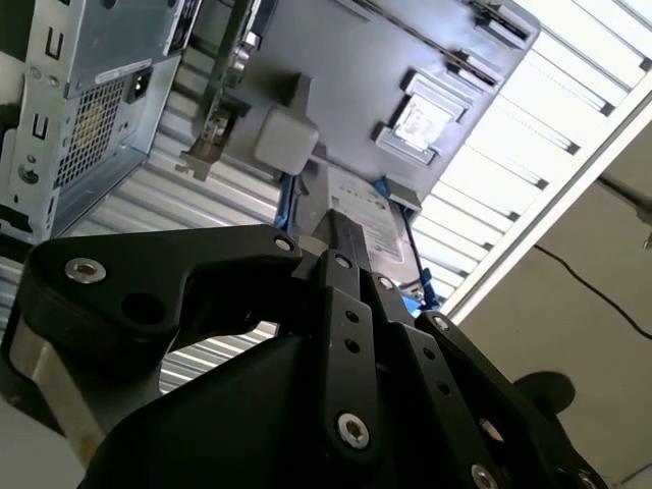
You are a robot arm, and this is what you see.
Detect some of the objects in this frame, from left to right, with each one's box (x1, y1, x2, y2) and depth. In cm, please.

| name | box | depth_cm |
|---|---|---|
| metal computer case | [0, 0, 201, 243] | 19.0 |
| gray computer side panel | [226, 0, 541, 201] | 31.4 |
| black cable | [398, 205, 438, 309] | 26.1 |

